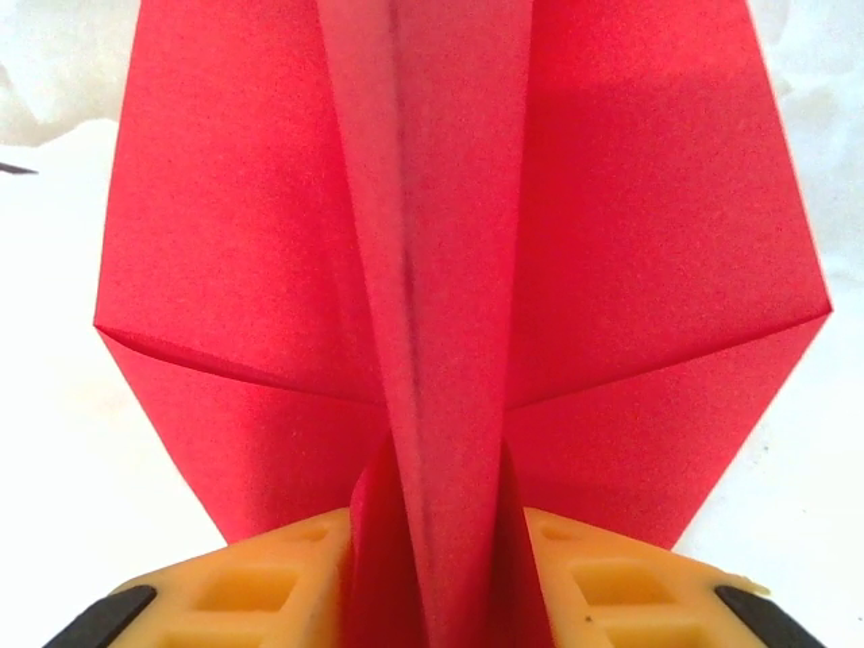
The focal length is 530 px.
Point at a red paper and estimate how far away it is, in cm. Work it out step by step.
Pixel: (583, 203)
Endpoints: (97, 324), (818, 324)
Size in pixels = 818 − 97 = 721 px
Physical size ≈ 11.9 cm
Distance = focal length × physical size ÷ size in pixels = 530 × 11.9 ÷ 721 = 8.7 cm
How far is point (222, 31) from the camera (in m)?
0.077
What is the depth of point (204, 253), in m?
0.085
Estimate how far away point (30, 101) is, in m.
0.083
